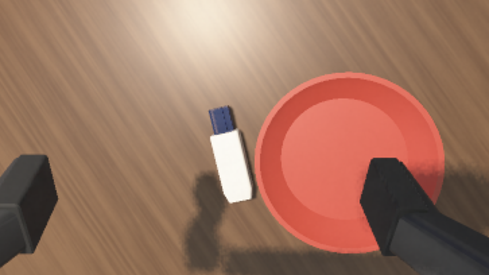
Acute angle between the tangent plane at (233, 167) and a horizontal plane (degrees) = 0°
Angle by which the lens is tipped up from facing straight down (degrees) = 10°
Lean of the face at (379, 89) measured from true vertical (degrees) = 43°
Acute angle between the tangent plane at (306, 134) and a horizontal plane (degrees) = 0°
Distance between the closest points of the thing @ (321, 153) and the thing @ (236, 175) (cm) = 0.6 cm
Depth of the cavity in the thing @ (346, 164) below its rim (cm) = 1.3 cm
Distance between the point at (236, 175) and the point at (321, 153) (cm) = 5.1 cm
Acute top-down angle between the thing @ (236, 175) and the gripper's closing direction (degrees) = 75°
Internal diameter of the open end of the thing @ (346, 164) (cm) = 9.3 cm
